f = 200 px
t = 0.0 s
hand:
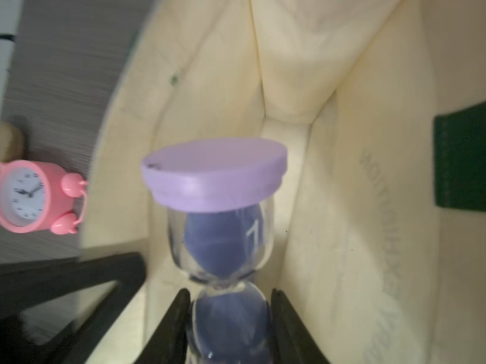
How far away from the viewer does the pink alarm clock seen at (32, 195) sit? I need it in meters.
The pink alarm clock seen at (32, 195) sits about 0.314 meters away.
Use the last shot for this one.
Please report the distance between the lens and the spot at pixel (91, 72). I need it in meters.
It's about 0.338 meters away.
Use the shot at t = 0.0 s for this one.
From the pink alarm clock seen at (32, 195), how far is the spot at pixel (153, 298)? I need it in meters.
Roughly 0.349 meters in a straight line.
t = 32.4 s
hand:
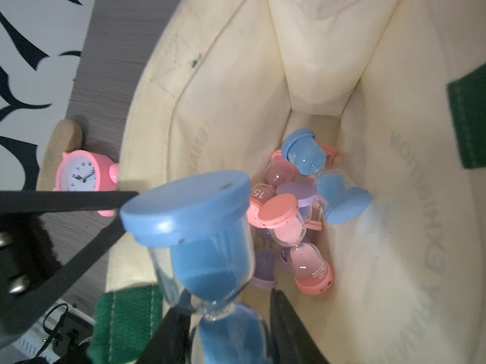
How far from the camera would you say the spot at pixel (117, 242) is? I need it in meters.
Its depth is about 0.121 meters.
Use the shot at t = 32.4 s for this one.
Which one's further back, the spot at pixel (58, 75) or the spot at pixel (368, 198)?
Looks like the spot at pixel (58, 75).
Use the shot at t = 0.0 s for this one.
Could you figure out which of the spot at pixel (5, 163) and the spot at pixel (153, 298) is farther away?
The spot at pixel (5, 163) sits farther back.
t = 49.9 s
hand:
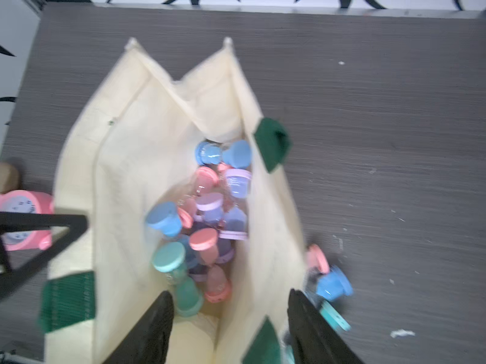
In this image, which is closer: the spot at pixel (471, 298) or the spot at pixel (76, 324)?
The spot at pixel (76, 324), it seems.
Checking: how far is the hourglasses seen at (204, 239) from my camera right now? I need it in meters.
It's 0.283 meters away.
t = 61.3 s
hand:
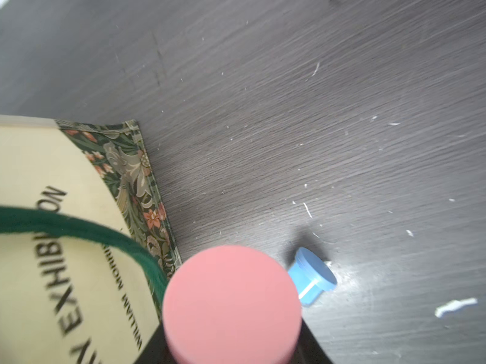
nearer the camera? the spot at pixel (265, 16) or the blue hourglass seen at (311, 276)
Going with the blue hourglass seen at (311, 276).
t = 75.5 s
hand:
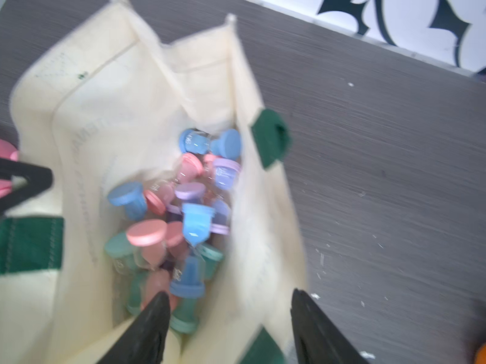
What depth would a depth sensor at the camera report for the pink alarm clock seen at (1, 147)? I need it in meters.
Approximately 0.325 meters.
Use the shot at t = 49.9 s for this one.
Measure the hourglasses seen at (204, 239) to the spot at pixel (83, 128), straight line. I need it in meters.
They're about 0.182 meters apart.
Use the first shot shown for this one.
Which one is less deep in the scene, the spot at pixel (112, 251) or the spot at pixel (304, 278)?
The spot at pixel (112, 251) is the nearer one.
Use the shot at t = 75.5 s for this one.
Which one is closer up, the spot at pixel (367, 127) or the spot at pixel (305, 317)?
I'd say the spot at pixel (305, 317).
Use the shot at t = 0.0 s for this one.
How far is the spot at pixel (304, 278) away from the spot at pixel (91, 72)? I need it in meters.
Roughly 0.435 meters in a straight line.
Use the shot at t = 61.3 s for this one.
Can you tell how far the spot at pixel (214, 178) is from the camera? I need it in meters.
0.253 meters from the camera.
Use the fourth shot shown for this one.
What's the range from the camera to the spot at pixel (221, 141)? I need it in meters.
Looks like 0.247 meters.
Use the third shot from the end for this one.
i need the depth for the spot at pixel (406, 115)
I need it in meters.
I'd estimate 0.384 meters.
